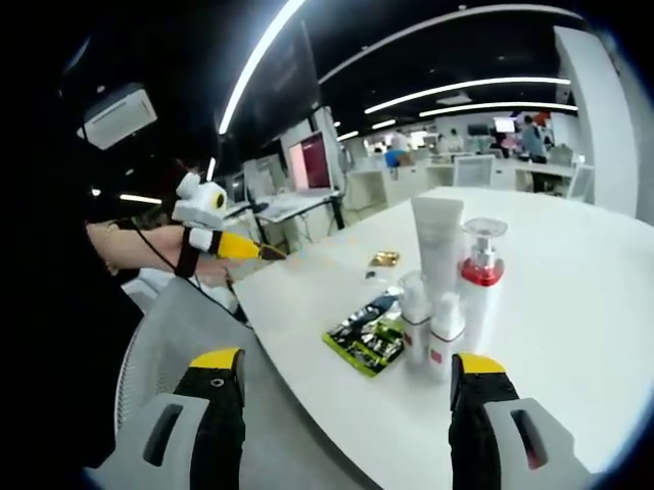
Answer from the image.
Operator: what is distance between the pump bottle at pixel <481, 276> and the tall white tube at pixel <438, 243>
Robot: 52 mm
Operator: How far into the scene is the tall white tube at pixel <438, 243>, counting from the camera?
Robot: 186 mm
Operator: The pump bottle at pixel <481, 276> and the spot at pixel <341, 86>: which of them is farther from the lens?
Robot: the spot at pixel <341, 86>
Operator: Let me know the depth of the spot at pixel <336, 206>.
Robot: 944 mm
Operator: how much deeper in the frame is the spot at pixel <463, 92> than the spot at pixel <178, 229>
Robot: 3008 mm
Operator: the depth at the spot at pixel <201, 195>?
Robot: 251 mm
